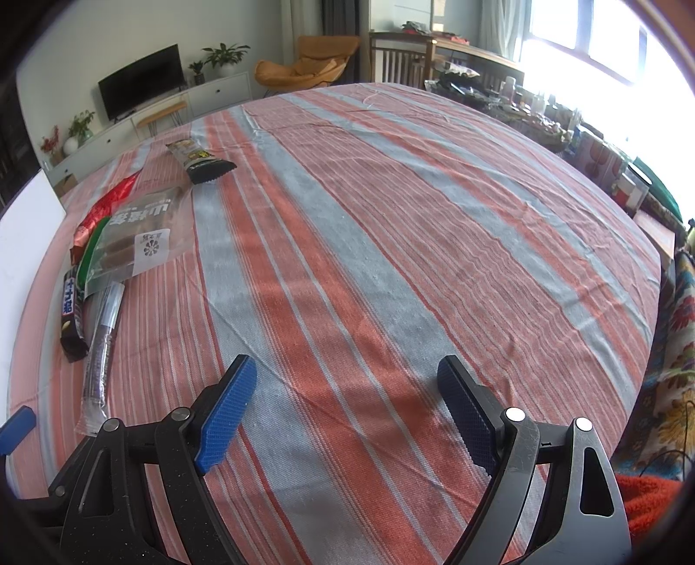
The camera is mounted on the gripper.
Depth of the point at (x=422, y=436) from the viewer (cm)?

9.8 centimeters

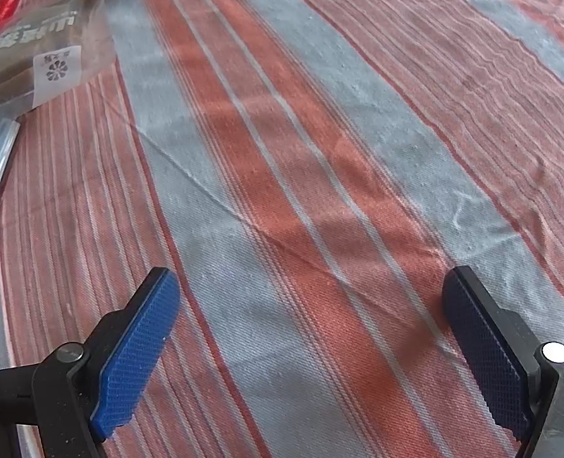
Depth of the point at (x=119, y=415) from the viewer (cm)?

7.3 centimeters

